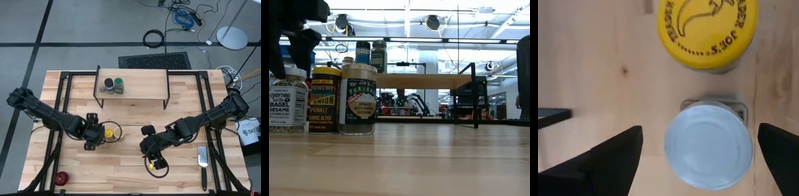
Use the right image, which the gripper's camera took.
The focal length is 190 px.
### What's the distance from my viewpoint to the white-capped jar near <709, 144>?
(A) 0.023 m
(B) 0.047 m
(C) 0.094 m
C

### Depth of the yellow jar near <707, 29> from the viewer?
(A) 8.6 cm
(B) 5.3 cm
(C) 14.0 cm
A

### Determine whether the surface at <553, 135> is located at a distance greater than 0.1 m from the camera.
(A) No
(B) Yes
B

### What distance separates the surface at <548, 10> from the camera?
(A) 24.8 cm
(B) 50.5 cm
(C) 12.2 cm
A

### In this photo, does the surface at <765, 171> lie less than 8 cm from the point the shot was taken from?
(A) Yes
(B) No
B

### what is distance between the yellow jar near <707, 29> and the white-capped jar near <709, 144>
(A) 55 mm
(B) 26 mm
A

